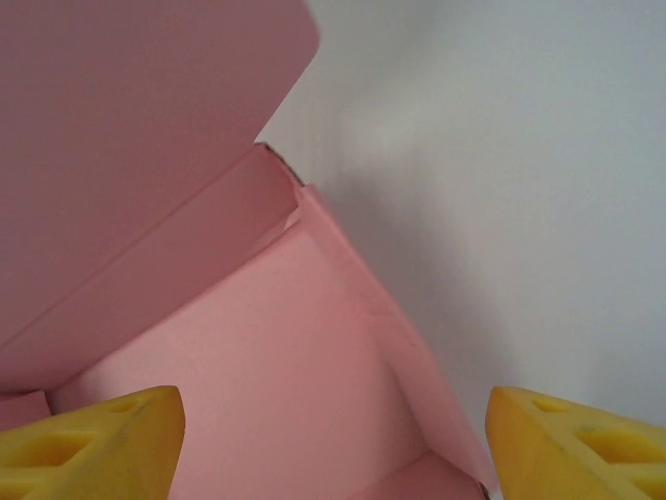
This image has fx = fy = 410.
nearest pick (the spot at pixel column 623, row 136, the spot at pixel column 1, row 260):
the spot at pixel column 1, row 260
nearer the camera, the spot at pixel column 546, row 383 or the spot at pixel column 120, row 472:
the spot at pixel column 120, row 472
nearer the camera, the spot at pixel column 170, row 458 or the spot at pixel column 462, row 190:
the spot at pixel column 170, row 458
